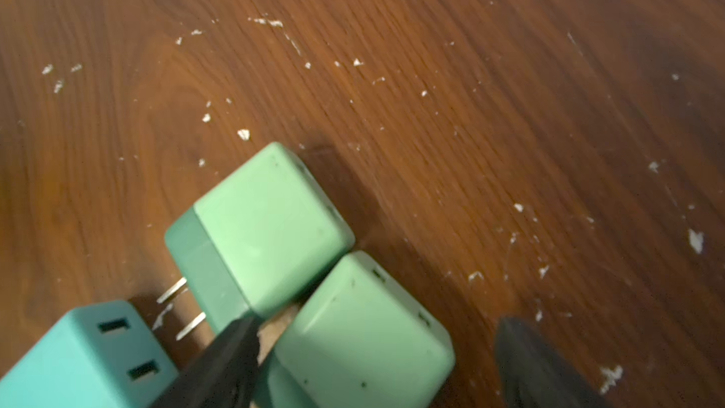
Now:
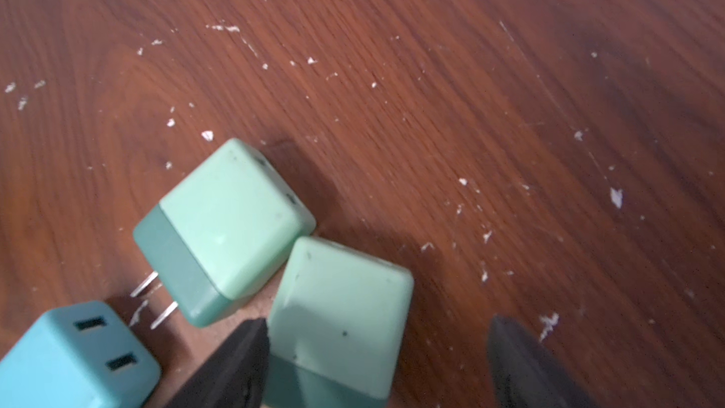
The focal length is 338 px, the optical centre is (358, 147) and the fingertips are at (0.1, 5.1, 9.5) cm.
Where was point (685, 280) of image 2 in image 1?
out of view
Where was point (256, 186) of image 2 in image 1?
[297, 198]
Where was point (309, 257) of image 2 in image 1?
[352, 284]
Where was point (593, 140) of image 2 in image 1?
[671, 173]
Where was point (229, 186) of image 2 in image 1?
[268, 195]
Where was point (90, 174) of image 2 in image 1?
[122, 165]
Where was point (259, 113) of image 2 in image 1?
[299, 115]
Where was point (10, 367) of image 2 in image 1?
[30, 366]
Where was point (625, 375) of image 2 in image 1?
out of view
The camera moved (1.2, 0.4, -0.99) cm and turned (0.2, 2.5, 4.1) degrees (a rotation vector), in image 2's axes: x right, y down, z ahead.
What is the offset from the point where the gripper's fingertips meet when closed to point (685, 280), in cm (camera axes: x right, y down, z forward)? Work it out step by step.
Same point in image 1: out of view, so can't triangulate
Estimated depth ≈ 11.6 cm
Right of the camera ≈ 11.3 cm
Down from the camera ≈ 4.3 cm
From the fingertips = (right, down, depth) - fingertips = (11.3, 4.3, 11.6) - (0.1, 5.1, 9.5) = (11.2, -0.8, 2.1) cm
Would the fingertips close on that exact spot? no
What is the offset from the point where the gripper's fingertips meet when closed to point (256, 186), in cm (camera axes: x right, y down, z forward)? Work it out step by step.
Same point in image 1: (297, 198)
Lens distortion: small
Corrected for the turn = (297, 198) rotated by (-0.2, -2.5, -4.1) degrees = (286, 204)
Disparity in x = 286 - 256 = 30 px
Pixels from centre = 286 - 358 = -72 px
Depth = (focal length × move right - pixels from centre × move ahead) / disparity = (338 × 1.2 - (-72) × (-0.99)) / 30 = (405.6 - 71.28) / 30 = 334.32 / 30 = 11.1 cm
Right of the camera = (x - centre x) × depth / focal length = (256 - 358) × 11.1 / 338 = -3.3 cm
Down from the camera = (y - centre y) × depth / focal length = (186 - 147) × 11.1 / 338 = 1.3 cm
From the fingertips = (right, down, depth) - fingertips = (-3.3, 1.3, 11.1) - (0.1, 5.1, 9.5) = (-3.4, -3.8, 1.6) cm
Would the fingertips close on that exact spot? no
